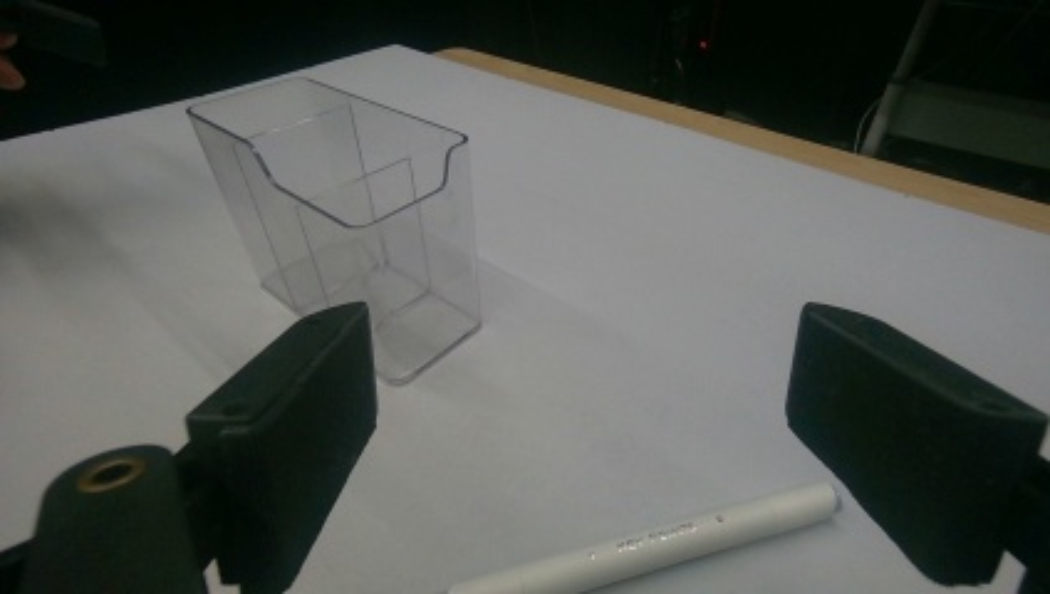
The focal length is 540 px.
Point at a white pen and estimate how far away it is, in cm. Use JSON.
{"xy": [617, 560], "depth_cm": 17.5}
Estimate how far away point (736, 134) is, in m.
0.513
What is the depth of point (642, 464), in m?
0.216
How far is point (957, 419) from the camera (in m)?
0.062
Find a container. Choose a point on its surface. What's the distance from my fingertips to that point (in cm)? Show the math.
Where the fingertips would meet: at (566, 328), depth ~ 11.2 cm
Container: at (362, 186), depth ~ 23.8 cm
Ahead = object depth - fingertip depth = 23.8 - 11.2 = 12.6 cm
Right of the fingertips ~ -8.0 cm
Down from the fingertips ~ -5.5 cm
Total distance = sqrt(ahead**2 + right**2 + down**2) = sqrt(12.6**2 + (-8.0)**2 + (-5.5)**2) = 15.9 cm
